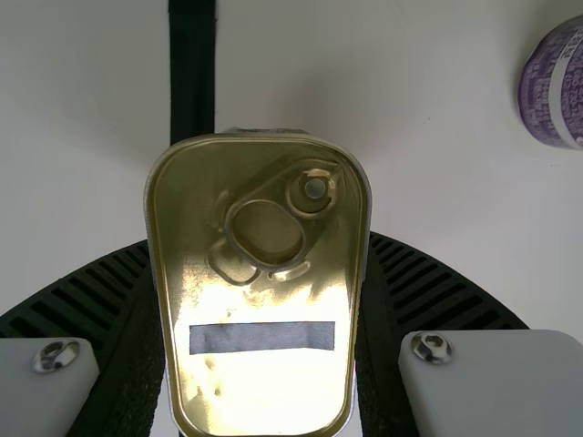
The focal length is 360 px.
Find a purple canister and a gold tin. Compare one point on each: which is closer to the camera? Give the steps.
Purple canister: at (551, 79), depth: about 14.3 cm
Gold tin: at (258, 216), depth: about 8.5 cm
Depths: 8.5 < 14.3
Answer: gold tin
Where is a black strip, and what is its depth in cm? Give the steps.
Location: (228, 337)
Opposite edges: (189, 339), (333, 335)
Apparent span = sqrt((333 - 189)^2 + (339 - 335)^2) = 144 px
True span: about 3.7 cm
Distance from the camera = focal length * true span / apparent span = 360 * 3.7 / 144 = 9.2 cm
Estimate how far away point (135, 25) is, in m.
0.14
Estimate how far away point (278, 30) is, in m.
0.15
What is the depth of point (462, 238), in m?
0.19
